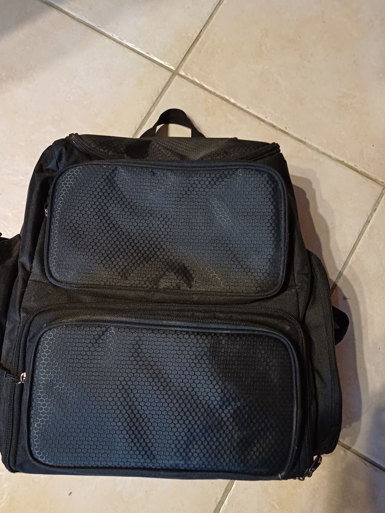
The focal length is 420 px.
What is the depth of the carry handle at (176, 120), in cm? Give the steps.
Edges: (140, 135), (204, 135)
Real size: about 8.4 cm
Size in pixels = 204 - 140 = 64 px
Distance = focal length * real size / size in pixels = 420 * 8.4 / 64 = 55.1 cm
